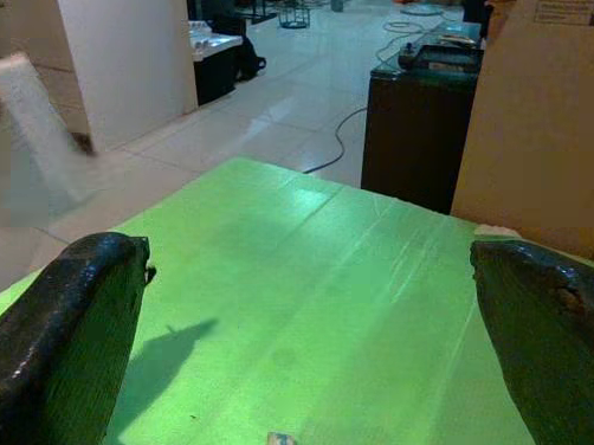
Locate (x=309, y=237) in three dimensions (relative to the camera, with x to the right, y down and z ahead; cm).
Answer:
(1.3, 1.5, 48.3)

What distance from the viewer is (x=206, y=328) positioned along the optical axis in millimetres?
379

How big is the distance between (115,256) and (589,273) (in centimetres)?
7.9

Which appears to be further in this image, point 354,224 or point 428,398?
point 354,224

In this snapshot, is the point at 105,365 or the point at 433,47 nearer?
the point at 105,365

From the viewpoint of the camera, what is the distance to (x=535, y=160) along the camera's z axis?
0.463 m

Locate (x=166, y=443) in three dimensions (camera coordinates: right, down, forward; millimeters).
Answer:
(-82, 138, 297)

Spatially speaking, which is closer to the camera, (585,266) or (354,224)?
(585,266)

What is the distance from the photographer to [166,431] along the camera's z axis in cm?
30.4

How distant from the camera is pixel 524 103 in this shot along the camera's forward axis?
0.443 metres

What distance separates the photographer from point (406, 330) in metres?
0.380

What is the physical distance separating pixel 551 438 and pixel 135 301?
76mm

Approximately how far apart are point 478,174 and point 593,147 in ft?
0.338

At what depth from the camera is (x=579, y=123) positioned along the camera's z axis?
429mm

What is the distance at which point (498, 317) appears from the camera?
94 mm

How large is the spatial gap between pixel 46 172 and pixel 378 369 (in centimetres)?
25.4

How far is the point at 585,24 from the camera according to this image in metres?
0.390
